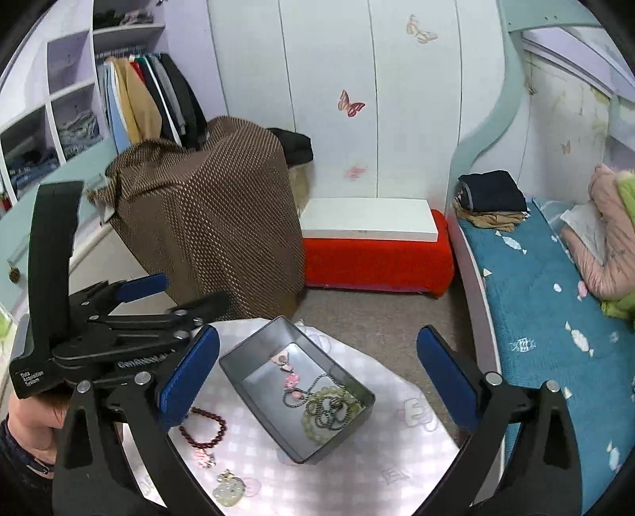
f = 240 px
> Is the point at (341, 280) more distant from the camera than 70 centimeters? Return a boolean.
True
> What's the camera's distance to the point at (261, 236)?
Approx. 79.6 centimeters.
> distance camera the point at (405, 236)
Approx. 99.3 centimeters.
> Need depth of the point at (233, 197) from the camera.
Approx. 65.0 centimeters.
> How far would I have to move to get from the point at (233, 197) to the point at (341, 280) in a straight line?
Approx. 70.4 centimeters.
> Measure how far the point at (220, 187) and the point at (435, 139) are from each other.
Approx. 96.3 centimeters.
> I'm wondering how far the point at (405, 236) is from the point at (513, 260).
Approx. 47.4 centimeters.
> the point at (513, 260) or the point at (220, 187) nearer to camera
The point at (220, 187).
